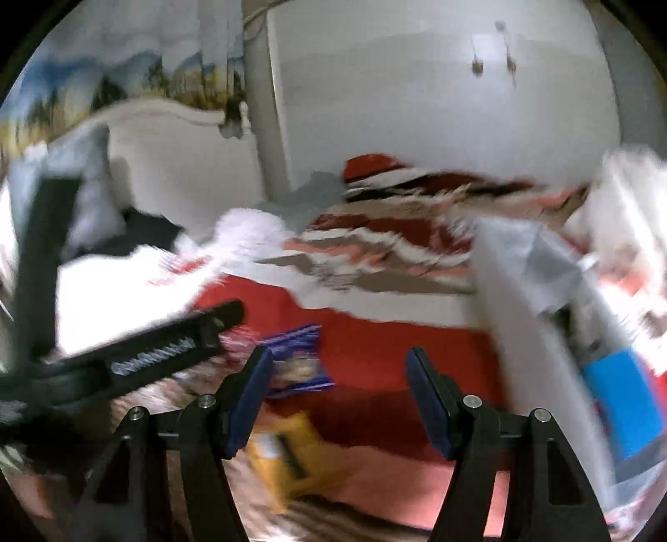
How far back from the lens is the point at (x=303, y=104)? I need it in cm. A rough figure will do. Depth: 113 centimeters.
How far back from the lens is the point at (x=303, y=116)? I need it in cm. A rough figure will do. Depth: 117 centimeters.
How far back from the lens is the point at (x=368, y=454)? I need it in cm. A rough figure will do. Depth: 19 centimeters.
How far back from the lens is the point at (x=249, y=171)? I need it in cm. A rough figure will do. Depth: 130 centimeters.
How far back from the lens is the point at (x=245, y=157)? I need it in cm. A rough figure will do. Depth: 126 centimeters.
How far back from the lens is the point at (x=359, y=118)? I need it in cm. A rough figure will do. Depth: 106 centimeters.
